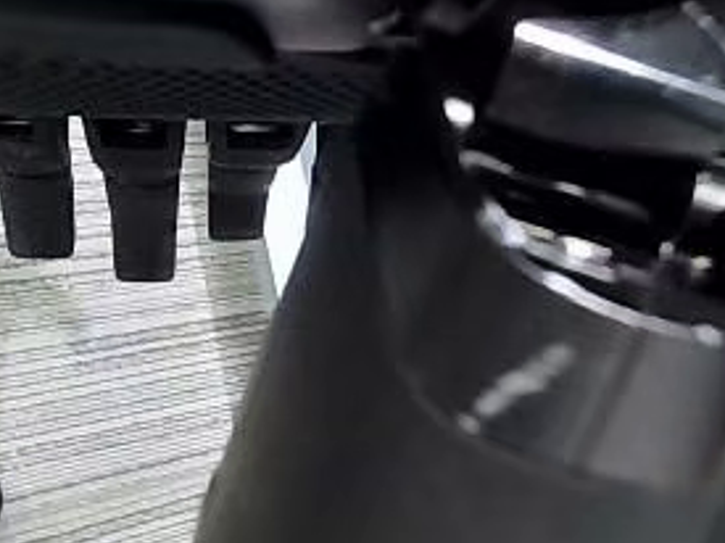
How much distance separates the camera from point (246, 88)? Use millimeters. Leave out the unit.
78
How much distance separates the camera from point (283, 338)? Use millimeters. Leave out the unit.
87
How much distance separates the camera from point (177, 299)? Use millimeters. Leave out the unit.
665
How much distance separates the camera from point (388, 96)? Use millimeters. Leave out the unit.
76
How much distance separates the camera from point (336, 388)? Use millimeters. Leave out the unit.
78
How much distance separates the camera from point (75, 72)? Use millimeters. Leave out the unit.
73
